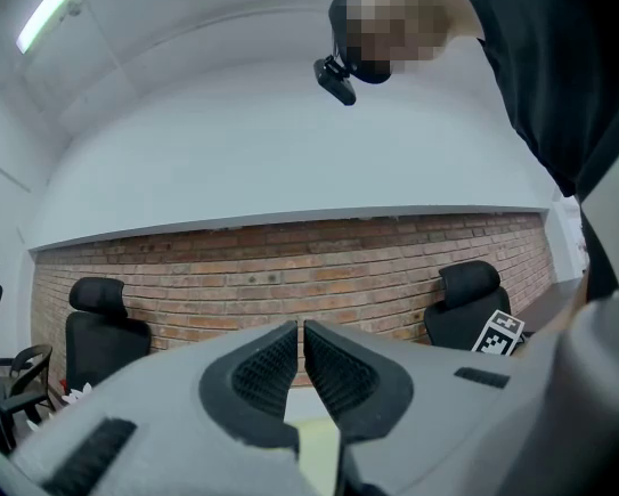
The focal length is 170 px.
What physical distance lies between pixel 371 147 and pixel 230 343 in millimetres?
956

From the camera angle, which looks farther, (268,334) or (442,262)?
(442,262)

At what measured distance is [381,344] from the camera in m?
0.076

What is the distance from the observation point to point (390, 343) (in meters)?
0.076

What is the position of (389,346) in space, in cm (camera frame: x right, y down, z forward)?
(3.8, 4.7, 7.4)

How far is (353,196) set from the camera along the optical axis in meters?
0.672

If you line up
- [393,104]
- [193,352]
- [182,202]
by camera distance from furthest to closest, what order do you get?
[393,104] > [182,202] > [193,352]

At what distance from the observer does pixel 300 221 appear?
782 millimetres

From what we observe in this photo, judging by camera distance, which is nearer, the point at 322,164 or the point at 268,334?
the point at 268,334

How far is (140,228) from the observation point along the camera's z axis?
0.595m

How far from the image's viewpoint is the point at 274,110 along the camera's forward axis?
32.76 inches

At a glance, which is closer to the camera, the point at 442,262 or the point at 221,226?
the point at 221,226

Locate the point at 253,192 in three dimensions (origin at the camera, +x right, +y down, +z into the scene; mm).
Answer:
(-227, -228, 656)

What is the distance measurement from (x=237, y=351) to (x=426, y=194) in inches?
35.90

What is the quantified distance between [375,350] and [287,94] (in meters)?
1.367

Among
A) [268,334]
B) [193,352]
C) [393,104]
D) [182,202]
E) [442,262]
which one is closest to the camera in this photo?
[193,352]

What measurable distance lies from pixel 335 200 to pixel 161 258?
886 mm

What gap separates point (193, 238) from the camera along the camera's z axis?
2.409 ft

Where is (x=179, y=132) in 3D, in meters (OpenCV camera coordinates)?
(-0.801, -0.710, 0.765)

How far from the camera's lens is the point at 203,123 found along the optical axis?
78.8cm

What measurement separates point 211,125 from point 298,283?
3.329 feet

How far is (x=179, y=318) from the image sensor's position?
0.625 metres

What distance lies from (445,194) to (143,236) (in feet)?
5.315
